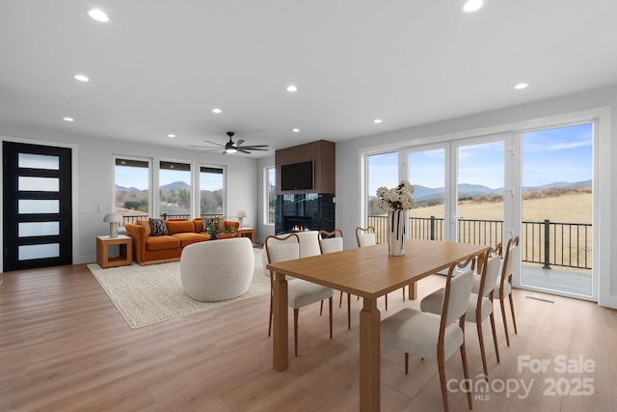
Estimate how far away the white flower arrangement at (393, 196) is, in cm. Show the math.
Edge pixels: (376, 201), (415, 201)
Real span ~ 33.5 cm
Apparent span = 415 - 376 = 39 px
Focal length ~ 280 px
Distance = focal length * real span / apparent span = 280 * 33.5 / 39 = 240.5 cm
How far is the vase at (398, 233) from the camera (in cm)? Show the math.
Edge pixels: (397, 210), (397, 256)
Real span ~ 39.4 cm
Apparent span = 256 - 210 = 46 px
Distance = focal length * real span / apparent span = 280 * 39.4 / 46 = 239.8 cm
